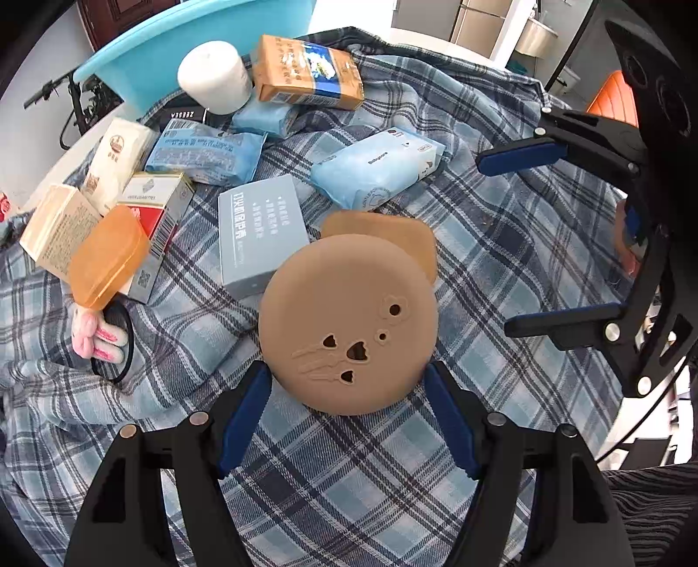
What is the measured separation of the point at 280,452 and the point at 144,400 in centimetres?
8.0

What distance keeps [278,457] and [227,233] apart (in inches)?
4.69

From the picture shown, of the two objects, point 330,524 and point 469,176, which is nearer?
point 330,524

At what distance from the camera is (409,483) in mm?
113

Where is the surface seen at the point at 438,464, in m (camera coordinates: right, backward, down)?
(0.048, -0.117, 0.091)

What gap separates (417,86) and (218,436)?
272 millimetres

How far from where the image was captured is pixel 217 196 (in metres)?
0.16

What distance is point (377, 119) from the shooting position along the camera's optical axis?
0.19 meters

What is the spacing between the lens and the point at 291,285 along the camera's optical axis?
104mm

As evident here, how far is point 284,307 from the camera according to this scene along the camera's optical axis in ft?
0.34

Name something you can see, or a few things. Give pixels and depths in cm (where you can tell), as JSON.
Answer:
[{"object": "white roll", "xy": [216, 76]}, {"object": "blue wipes packet", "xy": [378, 170], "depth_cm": 14.4}, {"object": "grey box", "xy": [260, 233], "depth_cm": 12.8}, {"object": "round tan disc", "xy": [349, 323], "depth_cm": 10.6}, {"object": "blue basin", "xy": [175, 48]}]

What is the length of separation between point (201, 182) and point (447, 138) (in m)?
0.18

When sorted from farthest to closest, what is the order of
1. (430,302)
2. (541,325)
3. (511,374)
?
(511,374) → (430,302) → (541,325)

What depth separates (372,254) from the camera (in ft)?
0.35

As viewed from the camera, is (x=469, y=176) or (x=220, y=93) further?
(x=469, y=176)

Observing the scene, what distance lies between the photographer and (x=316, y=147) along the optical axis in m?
0.17

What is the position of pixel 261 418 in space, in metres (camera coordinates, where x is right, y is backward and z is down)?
(-0.044, -0.121, 0.063)

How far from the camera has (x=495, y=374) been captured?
0.13m
